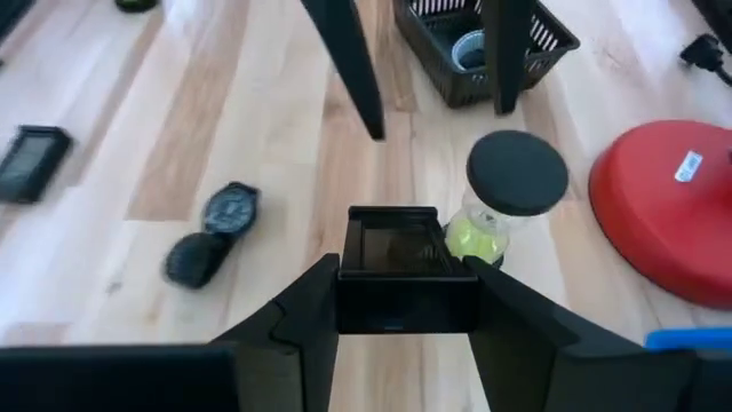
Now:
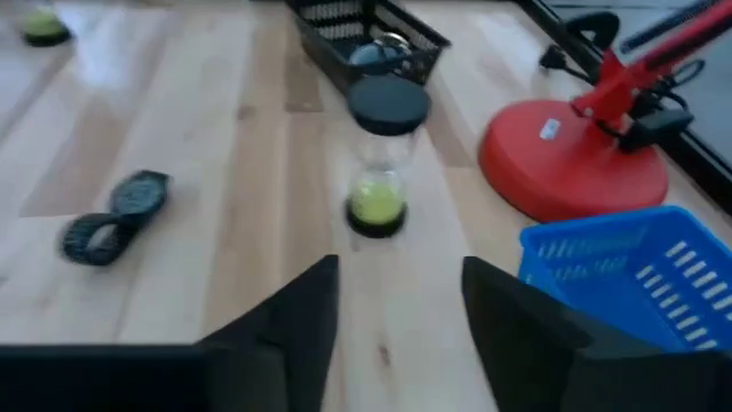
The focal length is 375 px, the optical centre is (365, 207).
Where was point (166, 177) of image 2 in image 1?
[255, 192]
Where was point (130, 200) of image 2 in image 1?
[223, 217]
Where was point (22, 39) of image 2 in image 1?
[116, 4]
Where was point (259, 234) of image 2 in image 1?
hidden
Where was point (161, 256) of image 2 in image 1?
[252, 280]
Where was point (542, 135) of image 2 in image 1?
[677, 174]
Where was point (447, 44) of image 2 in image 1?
[574, 43]
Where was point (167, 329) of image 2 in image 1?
hidden
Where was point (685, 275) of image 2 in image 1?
out of view
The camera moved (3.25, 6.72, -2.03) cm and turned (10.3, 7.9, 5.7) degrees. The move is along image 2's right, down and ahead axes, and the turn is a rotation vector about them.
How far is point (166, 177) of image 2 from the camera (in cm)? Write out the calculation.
Match in image 1: (255, 192)
Lens distortion: small
With the camera's turn undone = (255, 192) rotated by (-10.3, -7.9, -5.7) degrees = (197, 275)
Disparity in y = 275 - 177 = 98 px
Pixels from centre = 275 - 207 = 68 px
Depth = (focal length × move down - pixels from centre × move ahead) / disparity = (375 × 6.72 - 68 × (-2.03)) / 98 = (2520 - (-138.04)) / 98 = 2658.04 / 98 = 27.1 cm
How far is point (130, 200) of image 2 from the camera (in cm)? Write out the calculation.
Match in image 1: (223, 217)
Lens distortion: small
With the camera's turn undone = (223, 217) rotated by (-10.3, -7.9, -5.7) degrees = (161, 307)
Disparity in y = 307 - 200 = 107 px
Pixels from centre = 307 - 207 = 100 px
Depth = (focal length × move down - pixels from centre × move ahead) / disparity = (375 × 6.72 - 100 × (-2.03)) / 107 = (2520 - (-203)) / 107 = 2723 / 107 = 25.4 cm
